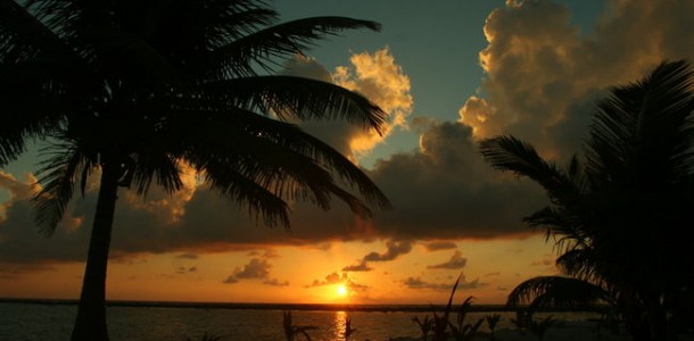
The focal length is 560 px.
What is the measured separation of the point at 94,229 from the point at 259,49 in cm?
414

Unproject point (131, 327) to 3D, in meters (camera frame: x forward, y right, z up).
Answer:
(63.69, -24.51, -17.92)

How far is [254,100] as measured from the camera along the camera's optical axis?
31.6 feet

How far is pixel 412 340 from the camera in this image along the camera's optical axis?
20.7 meters

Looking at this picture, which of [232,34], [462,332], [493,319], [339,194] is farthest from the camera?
[493,319]

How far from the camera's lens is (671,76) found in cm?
954

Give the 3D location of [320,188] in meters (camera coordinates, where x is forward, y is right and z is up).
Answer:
(8.70, -0.42, -0.27)

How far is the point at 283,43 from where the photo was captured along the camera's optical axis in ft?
31.4

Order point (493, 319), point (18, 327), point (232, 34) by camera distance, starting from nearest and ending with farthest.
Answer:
point (232, 34) → point (493, 319) → point (18, 327)

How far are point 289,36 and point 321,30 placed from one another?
580mm

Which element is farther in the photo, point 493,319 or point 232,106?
point 493,319

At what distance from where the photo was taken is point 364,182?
882 cm

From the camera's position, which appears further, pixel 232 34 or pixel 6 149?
pixel 232 34

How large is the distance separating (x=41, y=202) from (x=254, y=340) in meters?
33.4

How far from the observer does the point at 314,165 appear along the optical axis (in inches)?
325

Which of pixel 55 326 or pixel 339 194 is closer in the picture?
pixel 339 194

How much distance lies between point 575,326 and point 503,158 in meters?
23.6

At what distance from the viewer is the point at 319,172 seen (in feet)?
27.2

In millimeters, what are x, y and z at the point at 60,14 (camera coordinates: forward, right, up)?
(9984, -5100, 2788)

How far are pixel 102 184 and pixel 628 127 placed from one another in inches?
369

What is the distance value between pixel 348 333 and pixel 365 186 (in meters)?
7.59

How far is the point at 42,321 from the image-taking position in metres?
75.8

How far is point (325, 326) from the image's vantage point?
7406cm
